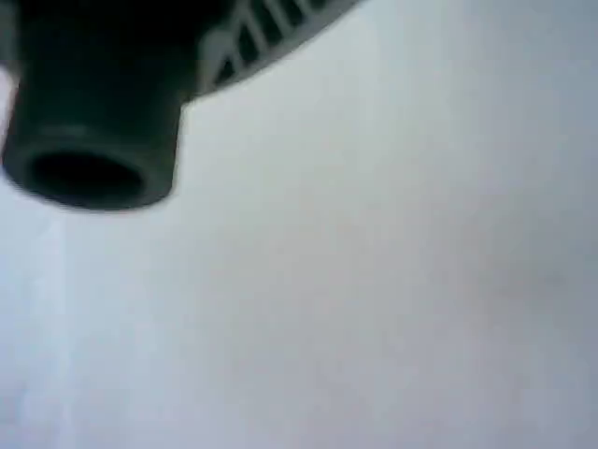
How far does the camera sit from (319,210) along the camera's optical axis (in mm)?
214

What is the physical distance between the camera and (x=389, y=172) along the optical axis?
0.701ft

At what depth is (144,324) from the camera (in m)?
0.216

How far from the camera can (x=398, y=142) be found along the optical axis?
21.4 cm

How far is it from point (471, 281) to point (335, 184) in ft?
0.275

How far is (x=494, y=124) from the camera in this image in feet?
0.698

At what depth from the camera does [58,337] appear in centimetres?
21.8

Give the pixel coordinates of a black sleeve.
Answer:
(93,141)

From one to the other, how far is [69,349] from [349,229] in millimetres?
157

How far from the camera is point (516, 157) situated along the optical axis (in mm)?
212

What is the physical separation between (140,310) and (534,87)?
9.02 inches

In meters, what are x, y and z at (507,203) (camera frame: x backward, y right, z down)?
(-0.212, 0.100, -0.011)

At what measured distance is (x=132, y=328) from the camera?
0.216 m

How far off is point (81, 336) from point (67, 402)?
0.035 meters

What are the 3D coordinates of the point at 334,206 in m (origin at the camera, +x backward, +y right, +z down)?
(-0.214, 0.013, -0.009)
